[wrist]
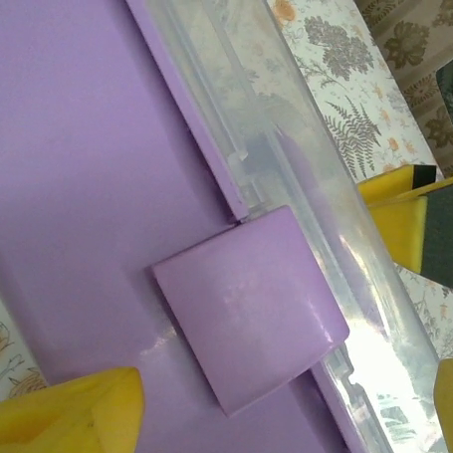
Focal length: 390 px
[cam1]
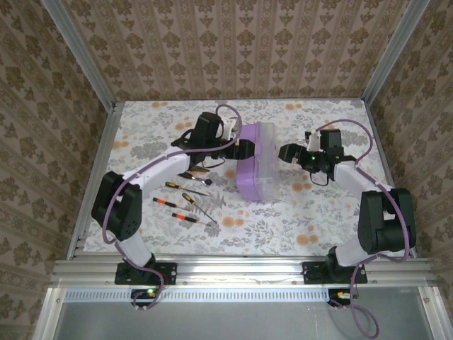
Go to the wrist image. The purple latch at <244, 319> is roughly 41 mm across.
